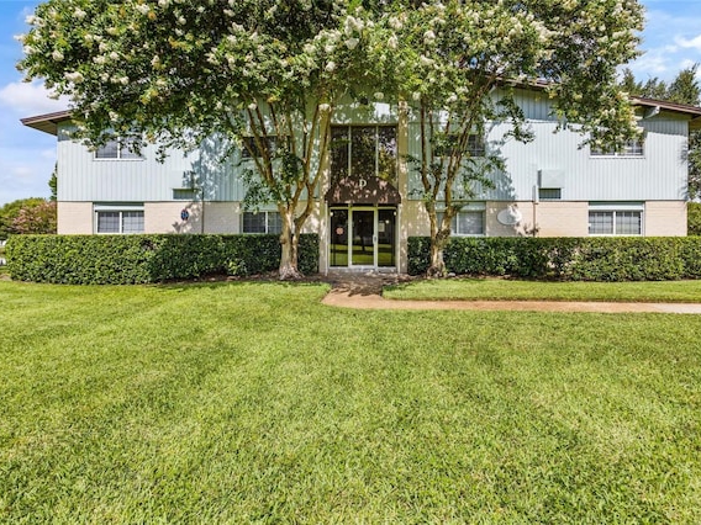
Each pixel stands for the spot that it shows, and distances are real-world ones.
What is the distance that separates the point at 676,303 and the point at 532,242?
472 cm

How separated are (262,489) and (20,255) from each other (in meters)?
13.7

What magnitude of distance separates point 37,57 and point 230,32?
12.2 ft

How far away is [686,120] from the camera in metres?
13.8

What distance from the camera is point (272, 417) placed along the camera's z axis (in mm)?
3257

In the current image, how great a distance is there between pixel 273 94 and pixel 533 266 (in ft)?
30.5

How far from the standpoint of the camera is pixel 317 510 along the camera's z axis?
2.20 meters

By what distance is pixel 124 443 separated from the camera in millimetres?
2891

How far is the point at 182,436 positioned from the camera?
2.96 metres

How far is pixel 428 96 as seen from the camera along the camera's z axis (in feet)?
29.5

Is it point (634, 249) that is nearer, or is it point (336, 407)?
point (336, 407)

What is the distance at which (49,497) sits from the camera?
2343 mm

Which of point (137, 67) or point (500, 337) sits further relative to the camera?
point (137, 67)

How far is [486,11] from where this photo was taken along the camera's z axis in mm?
7523

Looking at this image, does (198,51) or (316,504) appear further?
(198,51)

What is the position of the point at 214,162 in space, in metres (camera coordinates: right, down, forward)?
(-5.32, -3.92, 14.71)

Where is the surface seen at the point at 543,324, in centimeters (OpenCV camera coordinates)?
(313, 101, 597)

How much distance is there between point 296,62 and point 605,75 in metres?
7.45

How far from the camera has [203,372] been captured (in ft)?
14.0

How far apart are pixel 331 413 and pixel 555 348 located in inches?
129

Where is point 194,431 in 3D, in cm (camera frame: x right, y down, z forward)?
(-125, 136, 303)

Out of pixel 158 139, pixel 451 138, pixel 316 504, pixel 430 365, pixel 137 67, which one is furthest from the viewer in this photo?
pixel 158 139

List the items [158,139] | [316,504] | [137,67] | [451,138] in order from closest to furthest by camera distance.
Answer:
[316,504] → [137,67] → [451,138] → [158,139]
